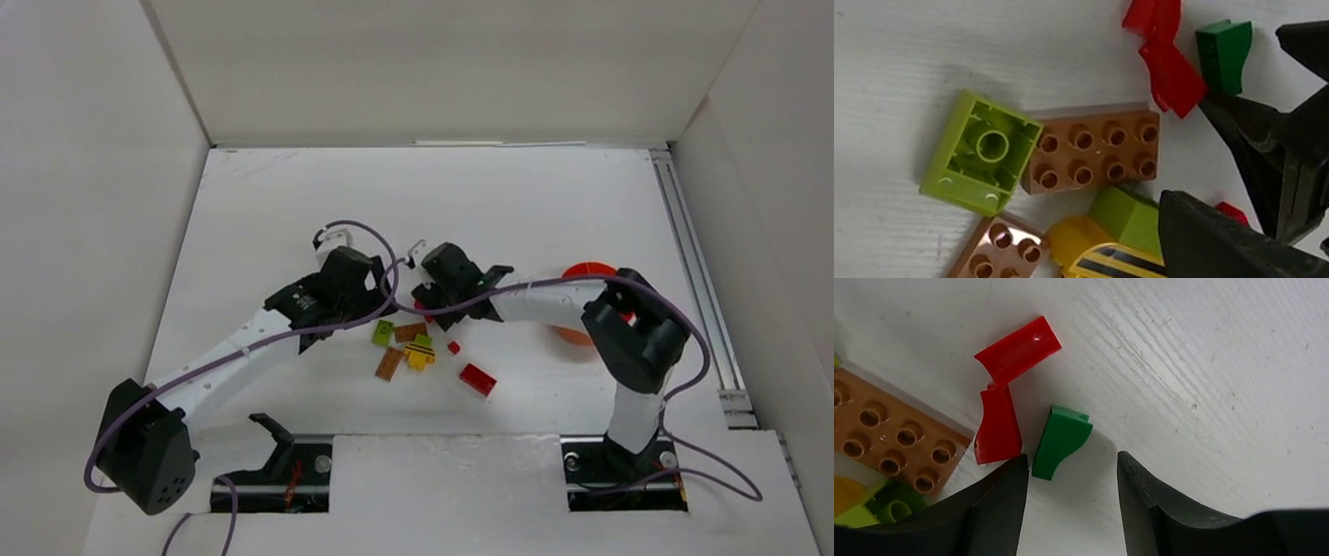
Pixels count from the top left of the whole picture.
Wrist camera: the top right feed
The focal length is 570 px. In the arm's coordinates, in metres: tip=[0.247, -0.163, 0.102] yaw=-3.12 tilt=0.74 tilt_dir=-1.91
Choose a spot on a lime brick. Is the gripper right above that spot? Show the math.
Lime brick: pixel (981, 150)
Where the gripper would land: (926, 137)
Offset right in the image ≈ 0.019 m
Offset up in the image ≈ -0.002 m
Image right, in the arm's axes = (cos(yaw), sin(yaw)) = (cos(-3.12), sin(-3.12)) = (-1.000, -0.022)
Image up, in the arm's axes = (-sin(yaw), cos(yaw)) = (0.022, -1.000)
Move = offset right * image right + offset up * image up = 0.019 * (-1.000, -0.022) + (-0.002) * (0.022, -1.000) = (-0.019, 0.002) m
Target = tip + move = (0.247, -0.163) + (-0.019, 0.002) = (0.228, -0.161) m
Length of the move = sqrt((-0.019)^2 + 0.002^2) = 0.019 m
Lined up (within 0.02 m)? 0.019 < 0.02, so yes
